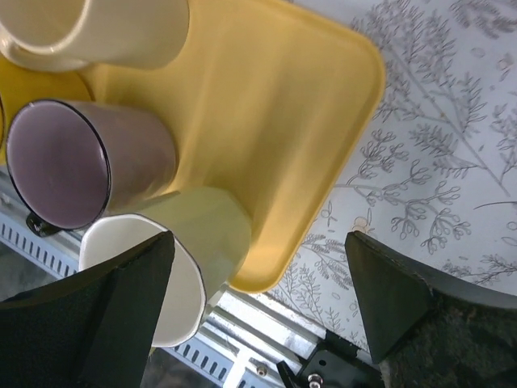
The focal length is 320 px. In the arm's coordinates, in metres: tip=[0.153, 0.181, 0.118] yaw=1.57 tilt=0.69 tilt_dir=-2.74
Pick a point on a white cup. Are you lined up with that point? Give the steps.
White cup: pixel (47, 35)
Where the gripper would land if lowered straight down: (304, 189)
Offset right in the image ≈ -0.147 m
Offset up in the image ≈ 0.106 m
Image right, in the arm's axes = (cos(yaw), sin(yaw)) = (cos(1.57), sin(1.57)) = (0.001, 1.000)
Image up, in the arm's axes = (-sin(yaw), cos(yaw)) = (-1.000, 0.001)
Move = offset right × image right + offset up × image up = -0.147 × (0.001, 1.000) + 0.106 × (-1.000, 0.001) = (-0.106, -0.147) m
Goal = tip + move = (0.153, 0.181) + (-0.106, -0.147) = (0.047, 0.034) m
Distance to move = √((-0.106)² + (-0.147)²) = 0.181 m
Lined up (within 0.02 m)? 0.181 ≥ 0.02, so no
